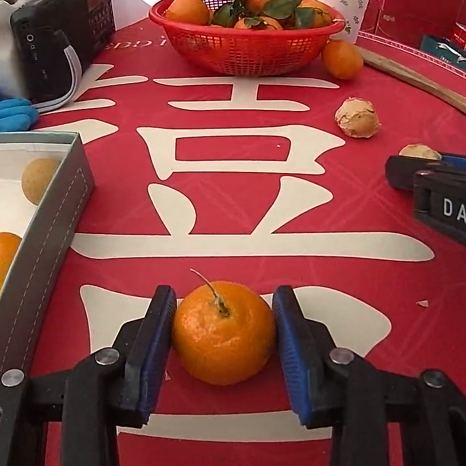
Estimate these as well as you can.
Which has less clearance from the photo's top edge, the stemmed mandarin at 223,334 or the black radio? The black radio
After rotating the picture a whole turn, is the stemmed mandarin at 223,334 on the right or left of the black radio? Right
Which piece, left or right, would the stemmed mandarin at 223,334 land in if the picture were sliced top to bottom at a point between the stemmed mandarin at 223,334 and the black radio? Right
Would the black radio need a longer hook than the stemmed mandarin at 223,334 to pull it in to the camera? Yes
Suppose a depth-based mist overlay is applied to the picture. Which of the stemmed mandarin at 223,334 or the black radio would be hidden less by the mist? The stemmed mandarin
